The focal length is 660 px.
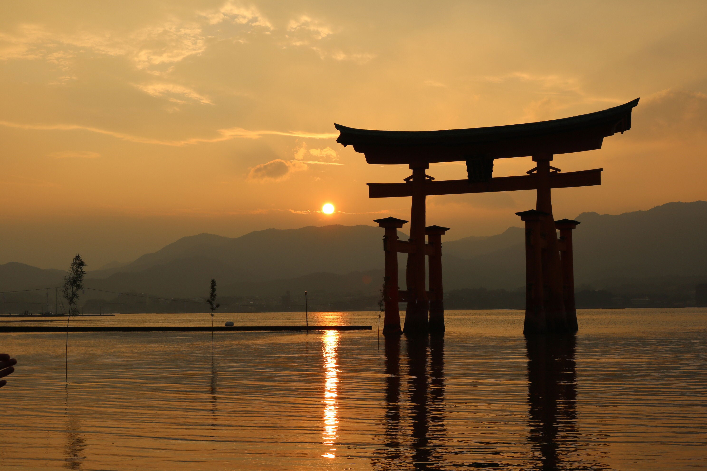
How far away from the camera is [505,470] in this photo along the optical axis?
7.54 m

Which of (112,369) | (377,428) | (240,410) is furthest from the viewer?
(112,369)

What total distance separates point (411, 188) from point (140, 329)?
135 feet

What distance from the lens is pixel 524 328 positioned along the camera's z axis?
46000mm

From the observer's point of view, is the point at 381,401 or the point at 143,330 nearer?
the point at 381,401

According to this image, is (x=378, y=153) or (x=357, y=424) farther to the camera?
(x=378, y=153)

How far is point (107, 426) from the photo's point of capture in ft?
35.5

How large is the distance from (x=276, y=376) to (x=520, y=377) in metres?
7.27

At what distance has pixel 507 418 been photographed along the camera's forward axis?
37.4 feet

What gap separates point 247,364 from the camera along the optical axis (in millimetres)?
25891

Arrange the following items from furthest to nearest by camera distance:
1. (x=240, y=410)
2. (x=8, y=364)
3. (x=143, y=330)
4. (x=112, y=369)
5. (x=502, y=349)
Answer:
(x=143, y=330) > (x=502, y=349) > (x=112, y=369) > (x=240, y=410) > (x=8, y=364)

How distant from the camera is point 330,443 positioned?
930 centimetres

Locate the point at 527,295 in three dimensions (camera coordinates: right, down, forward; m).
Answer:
(11.56, 3.96, 43.66)

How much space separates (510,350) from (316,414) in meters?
23.6

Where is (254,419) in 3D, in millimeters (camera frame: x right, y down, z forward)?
(-1748, 3230, 11586)

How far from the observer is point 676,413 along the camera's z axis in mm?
11891

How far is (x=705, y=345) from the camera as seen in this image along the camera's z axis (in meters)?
37.8

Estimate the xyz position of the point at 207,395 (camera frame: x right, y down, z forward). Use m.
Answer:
(-3.40, 3.71, 15.30)

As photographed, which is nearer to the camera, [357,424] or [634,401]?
[357,424]

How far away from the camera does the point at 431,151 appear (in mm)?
46000

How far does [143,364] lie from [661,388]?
18830 mm

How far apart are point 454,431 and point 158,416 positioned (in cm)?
536

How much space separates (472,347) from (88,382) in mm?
23301
